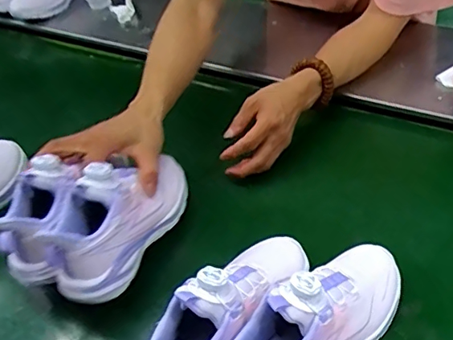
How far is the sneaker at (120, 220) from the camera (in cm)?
57.3
